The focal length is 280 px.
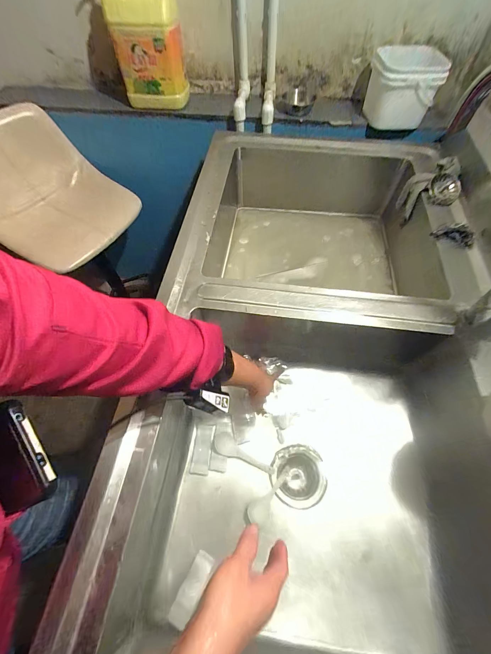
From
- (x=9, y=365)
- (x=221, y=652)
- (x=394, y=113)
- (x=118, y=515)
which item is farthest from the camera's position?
(x=394, y=113)

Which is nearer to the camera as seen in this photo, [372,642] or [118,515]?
[118,515]

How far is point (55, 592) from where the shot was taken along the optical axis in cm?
32.8

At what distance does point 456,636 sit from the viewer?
468mm

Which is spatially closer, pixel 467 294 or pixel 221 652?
pixel 221 652

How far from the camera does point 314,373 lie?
26.37 inches

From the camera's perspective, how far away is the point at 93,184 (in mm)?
1010

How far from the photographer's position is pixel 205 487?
1.871ft

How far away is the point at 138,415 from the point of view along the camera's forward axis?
16.82 inches

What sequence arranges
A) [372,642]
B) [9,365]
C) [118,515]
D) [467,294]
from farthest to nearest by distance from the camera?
[467,294] → [372,642] → [118,515] → [9,365]

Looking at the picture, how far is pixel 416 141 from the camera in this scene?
2.764 feet

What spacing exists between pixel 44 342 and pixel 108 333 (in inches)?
2.12

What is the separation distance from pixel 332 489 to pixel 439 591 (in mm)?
233

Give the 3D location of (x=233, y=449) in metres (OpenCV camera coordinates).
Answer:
(-0.026, 0.266, 0.613)

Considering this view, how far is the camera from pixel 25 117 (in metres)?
0.870

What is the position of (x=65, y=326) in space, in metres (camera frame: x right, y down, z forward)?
(-0.137, -0.001, 0.215)

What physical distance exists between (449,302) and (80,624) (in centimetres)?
73.4

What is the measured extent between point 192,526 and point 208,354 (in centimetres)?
39.3

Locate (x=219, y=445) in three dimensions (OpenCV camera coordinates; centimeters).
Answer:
(-5.6, 25.6, 61.1)

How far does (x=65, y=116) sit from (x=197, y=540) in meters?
1.339

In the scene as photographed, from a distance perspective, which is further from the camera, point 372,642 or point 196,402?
point 372,642

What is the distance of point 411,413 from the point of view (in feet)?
2.114

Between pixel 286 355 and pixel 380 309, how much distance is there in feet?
0.754
